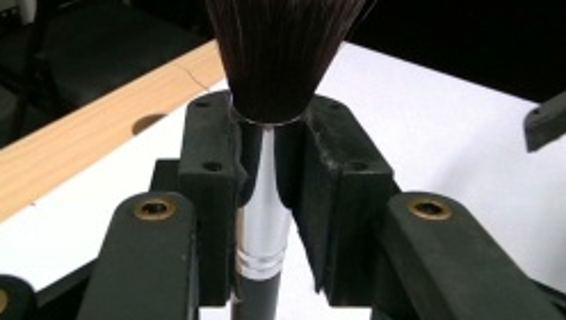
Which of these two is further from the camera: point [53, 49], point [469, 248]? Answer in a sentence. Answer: My answer is point [53, 49].
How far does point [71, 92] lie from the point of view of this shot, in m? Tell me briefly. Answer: 0.837 m from the camera.
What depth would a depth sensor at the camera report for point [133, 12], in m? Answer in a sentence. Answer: I'd say 1.112 m.
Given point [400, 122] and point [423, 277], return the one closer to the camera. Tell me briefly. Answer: Looks like point [423, 277].
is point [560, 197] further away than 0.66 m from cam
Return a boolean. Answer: False
